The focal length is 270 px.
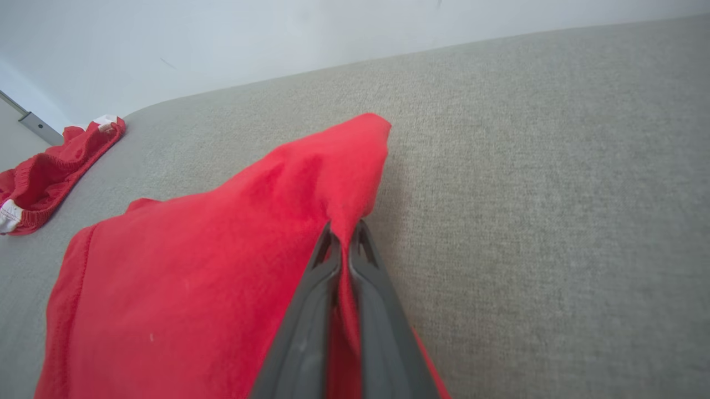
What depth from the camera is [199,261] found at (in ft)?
0.468

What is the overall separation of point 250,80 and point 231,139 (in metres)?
0.356

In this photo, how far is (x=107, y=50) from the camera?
57.1 cm

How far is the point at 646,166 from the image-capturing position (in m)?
0.126

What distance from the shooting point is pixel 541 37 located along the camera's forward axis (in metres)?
0.223

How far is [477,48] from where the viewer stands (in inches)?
9.51

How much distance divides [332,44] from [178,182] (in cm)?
35.1

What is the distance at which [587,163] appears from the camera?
0.447ft

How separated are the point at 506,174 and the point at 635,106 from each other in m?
0.090

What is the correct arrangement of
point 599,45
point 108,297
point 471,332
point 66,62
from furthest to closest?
point 66,62 → point 599,45 → point 108,297 → point 471,332

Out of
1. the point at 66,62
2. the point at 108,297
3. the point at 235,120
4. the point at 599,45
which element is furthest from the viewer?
the point at 66,62

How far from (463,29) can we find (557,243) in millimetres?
390

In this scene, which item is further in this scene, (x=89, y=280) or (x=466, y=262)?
(x=89, y=280)

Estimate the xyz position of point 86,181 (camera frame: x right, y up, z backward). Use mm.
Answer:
(-329, 46, -322)

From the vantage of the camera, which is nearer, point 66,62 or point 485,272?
point 485,272

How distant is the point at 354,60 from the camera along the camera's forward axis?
1.501 ft

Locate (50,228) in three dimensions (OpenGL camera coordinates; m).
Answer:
(-0.337, -0.010, -0.284)

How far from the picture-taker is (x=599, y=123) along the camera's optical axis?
0.487 feet

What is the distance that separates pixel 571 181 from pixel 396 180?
9.0cm

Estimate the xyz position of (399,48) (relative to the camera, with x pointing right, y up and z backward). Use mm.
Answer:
(70, 269, -424)

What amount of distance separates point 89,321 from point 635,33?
423 millimetres

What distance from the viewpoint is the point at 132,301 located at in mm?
144

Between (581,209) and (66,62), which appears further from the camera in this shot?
(66,62)
